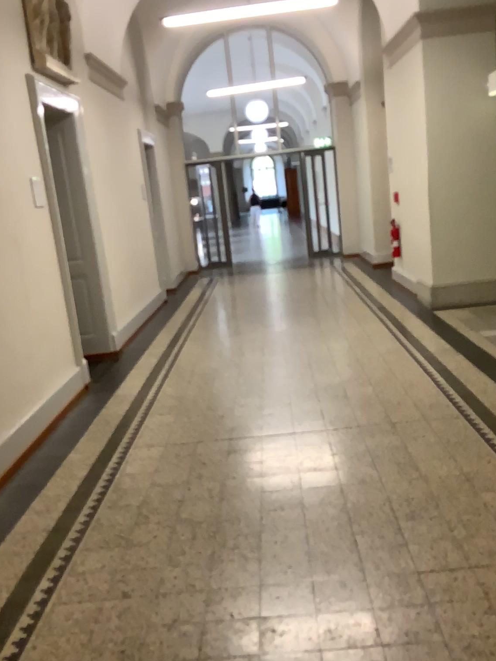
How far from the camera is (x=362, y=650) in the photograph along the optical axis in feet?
7.22

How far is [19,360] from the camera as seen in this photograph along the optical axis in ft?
14.6

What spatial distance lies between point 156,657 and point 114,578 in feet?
1.83

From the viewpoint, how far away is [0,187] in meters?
4.45

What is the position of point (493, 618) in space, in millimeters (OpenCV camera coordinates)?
(823, 965, 2292)

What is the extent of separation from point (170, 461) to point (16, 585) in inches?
50.3

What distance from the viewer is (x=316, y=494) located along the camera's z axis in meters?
3.35

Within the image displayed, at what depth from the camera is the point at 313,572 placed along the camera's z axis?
2674 mm

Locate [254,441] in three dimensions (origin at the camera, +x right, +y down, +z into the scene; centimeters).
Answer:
(4, 67, 410)

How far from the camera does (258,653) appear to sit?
7.36 feet

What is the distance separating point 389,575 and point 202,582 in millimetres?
720

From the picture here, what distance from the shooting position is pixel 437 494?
3.20 m

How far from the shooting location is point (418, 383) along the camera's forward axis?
15.9ft

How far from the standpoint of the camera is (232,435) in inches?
167

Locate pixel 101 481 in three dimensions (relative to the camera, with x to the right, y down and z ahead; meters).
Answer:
(-0.80, 0.82, 3.77)
